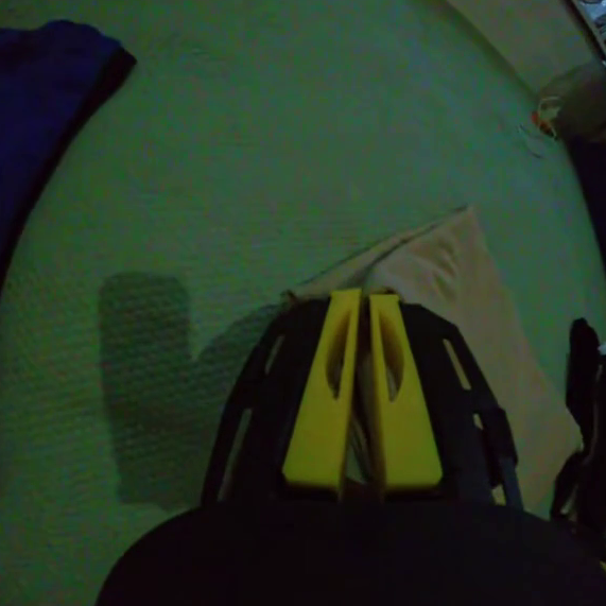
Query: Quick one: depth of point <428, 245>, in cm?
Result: approximately 42.4 cm
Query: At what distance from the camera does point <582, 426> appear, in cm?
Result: approximately 50.8 cm
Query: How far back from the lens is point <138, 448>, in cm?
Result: approximately 23.5 cm
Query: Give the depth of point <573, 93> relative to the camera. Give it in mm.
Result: approximately 1262 mm
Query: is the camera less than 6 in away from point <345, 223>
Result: no
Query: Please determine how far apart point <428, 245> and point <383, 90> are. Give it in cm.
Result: approximately 33.7 cm
